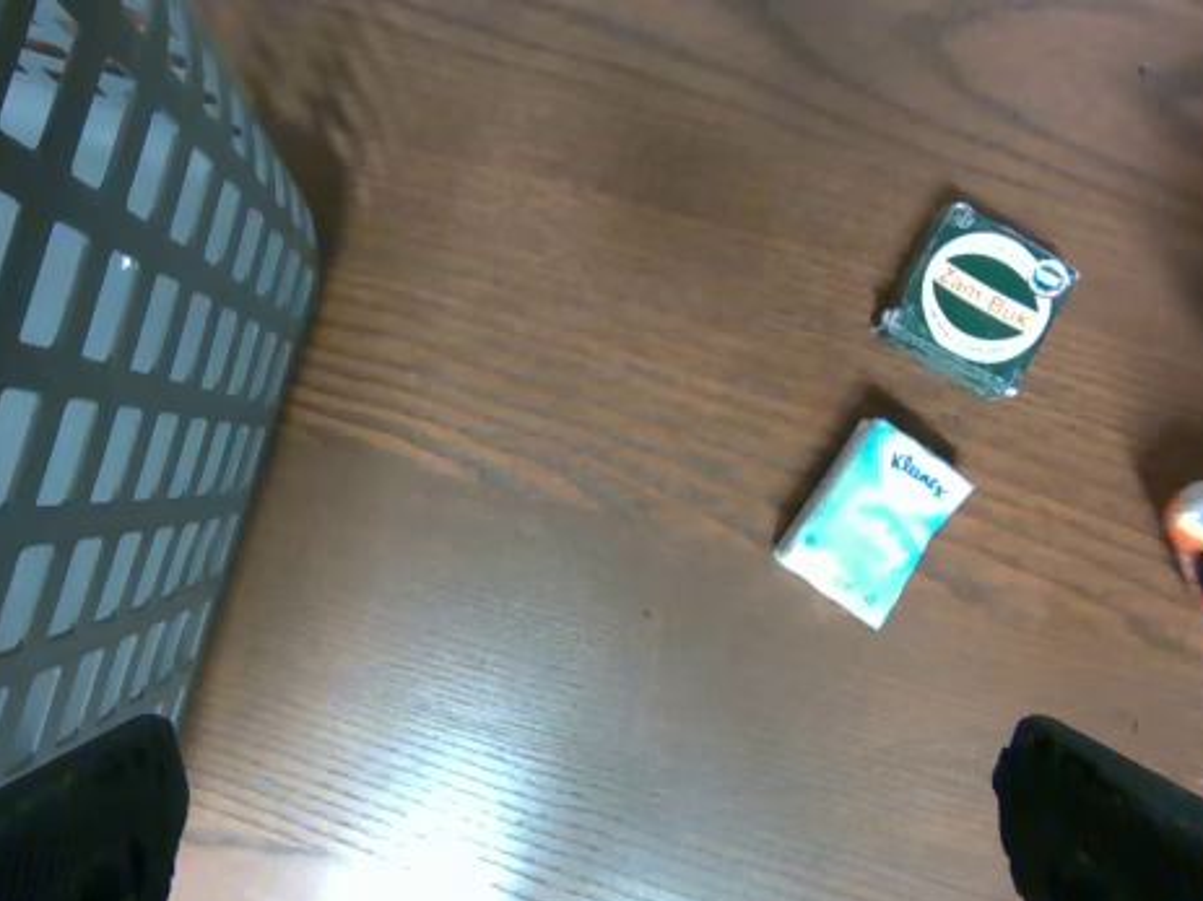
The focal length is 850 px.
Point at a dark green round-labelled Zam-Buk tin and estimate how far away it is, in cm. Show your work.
Pixel: (988, 284)
Edges: (940, 369), (1017, 234)
Apparent size = √((1017 − 940)² + (369 − 234)²) = 155 px
Real size ≈ 6.6 cm
Distance from the camera = focal length × real size ÷ apparent size = 850 × 6.6 ÷ 155 = 36.2 cm
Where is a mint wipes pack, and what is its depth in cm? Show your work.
Pixel: (892, 492)
Edges: (825, 592), (922, 448)
Apparent size = √((922 − 825)² + (592 − 448)²) = 174 px
Real size ≈ 7.2 cm
Distance from the camera = focal length × real size ÷ apparent size = 850 × 7.2 ÷ 174 = 35.2 cm
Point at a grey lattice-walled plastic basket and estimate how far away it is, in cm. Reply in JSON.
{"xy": [19, 341], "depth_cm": 17.4}
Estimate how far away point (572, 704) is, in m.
0.378
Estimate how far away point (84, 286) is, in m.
0.192
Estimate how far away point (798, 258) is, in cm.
38.5
